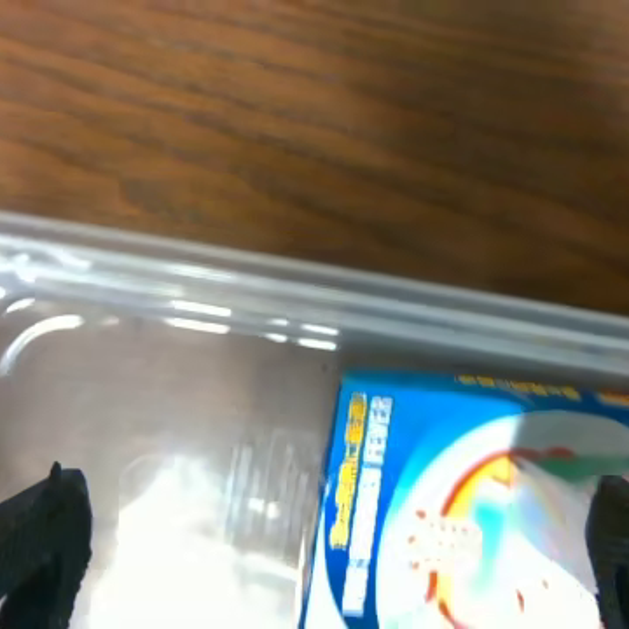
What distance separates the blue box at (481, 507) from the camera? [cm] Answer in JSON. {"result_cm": 16.5}
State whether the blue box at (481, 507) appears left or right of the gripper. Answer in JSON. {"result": "right"}
